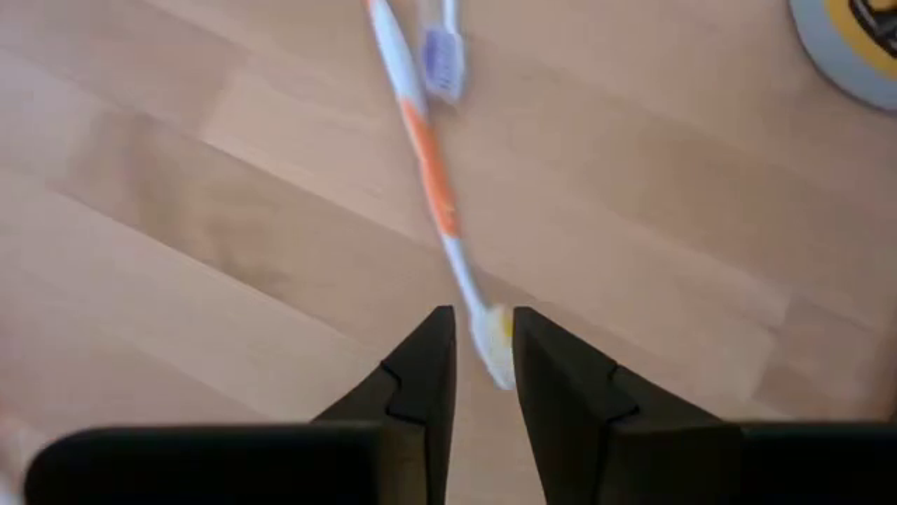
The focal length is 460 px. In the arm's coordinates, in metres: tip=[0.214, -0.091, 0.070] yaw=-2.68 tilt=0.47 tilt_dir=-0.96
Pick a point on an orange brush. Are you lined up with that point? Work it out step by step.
Orange brush: pixel (435, 190)
Going straight down, the gripper lands at: (486, 315)
Error right in the image ≈ -0.022 m
Error up in the image ≈ 0.052 m
Image right, in the arm's axes = (cos(yaw), sin(yaw)) = (cos(-2.68), sin(-2.68)) = (-0.895, -0.445)
Image up, in the arm's axes = (-sin(yaw), cos(yaw)) = (0.445, -0.895)
Move = error right × image right + error up × image up = -0.022 × (-0.895, -0.445) + 0.052 × (0.445, -0.895) = (0.043, -0.037) m
Target = tip + move = (0.214, -0.091) + (0.043, -0.037) = (0.257, -0.128) m
Length of the move = √(0.043² + (-0.037)²) = 0.057 m
Lined up (within 0.02 m)? 0.057 ≥ 0.02, so no
